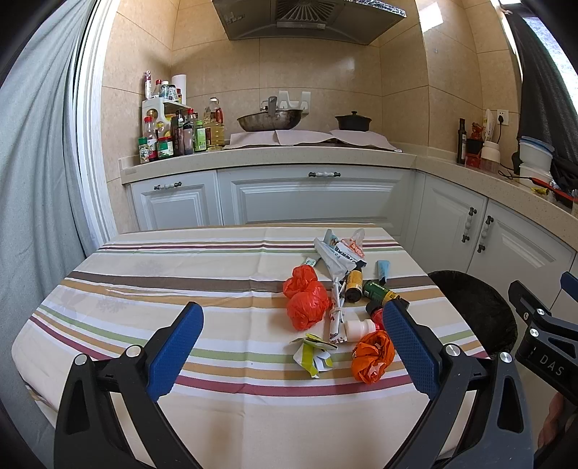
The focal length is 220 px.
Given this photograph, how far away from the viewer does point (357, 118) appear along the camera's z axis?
93.5 centimetres

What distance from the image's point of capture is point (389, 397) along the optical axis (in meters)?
0.16

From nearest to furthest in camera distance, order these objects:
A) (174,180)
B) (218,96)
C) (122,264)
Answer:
1. (122,264)
2. (174,180)
3. (218,96)

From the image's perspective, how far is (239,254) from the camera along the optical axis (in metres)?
0.42

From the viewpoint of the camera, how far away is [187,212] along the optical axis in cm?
79.1

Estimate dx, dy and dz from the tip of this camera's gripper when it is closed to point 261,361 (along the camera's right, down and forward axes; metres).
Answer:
(-0.033, 0.092, 0.080)

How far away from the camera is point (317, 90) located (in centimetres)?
110.2

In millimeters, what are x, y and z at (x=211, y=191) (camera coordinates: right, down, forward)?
(-300, -188, 770)

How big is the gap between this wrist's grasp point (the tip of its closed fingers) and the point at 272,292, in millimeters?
193

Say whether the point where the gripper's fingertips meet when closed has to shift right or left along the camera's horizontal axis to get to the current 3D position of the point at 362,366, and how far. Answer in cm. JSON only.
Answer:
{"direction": "right", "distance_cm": 6.5}

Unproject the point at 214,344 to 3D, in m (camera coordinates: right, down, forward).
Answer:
(-0.091, 0.119, 0.227)

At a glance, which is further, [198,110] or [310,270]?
[198,110]

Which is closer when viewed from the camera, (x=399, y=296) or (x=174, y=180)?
(x=399, y=296)

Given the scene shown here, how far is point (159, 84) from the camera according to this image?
2.338 ft

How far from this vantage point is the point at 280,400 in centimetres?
16.8

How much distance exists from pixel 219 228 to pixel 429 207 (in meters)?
0.78

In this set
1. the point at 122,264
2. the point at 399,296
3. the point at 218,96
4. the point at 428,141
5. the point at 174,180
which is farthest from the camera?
the point at 218,96

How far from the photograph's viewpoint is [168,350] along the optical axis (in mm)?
72

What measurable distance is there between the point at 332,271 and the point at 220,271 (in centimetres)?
19.0

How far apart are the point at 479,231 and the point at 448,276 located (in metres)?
0.23

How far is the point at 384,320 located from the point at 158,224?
0.92 metres

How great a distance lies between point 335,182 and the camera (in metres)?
0.81

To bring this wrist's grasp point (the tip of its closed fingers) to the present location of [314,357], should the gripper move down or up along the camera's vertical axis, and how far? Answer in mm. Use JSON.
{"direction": "down", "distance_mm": 82}

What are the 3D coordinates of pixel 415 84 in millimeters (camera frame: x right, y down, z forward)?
(622, -802, 777)

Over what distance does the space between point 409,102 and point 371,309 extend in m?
1.16

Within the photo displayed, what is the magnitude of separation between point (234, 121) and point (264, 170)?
613 millimetres

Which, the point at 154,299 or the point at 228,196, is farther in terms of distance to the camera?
the point at 228,196
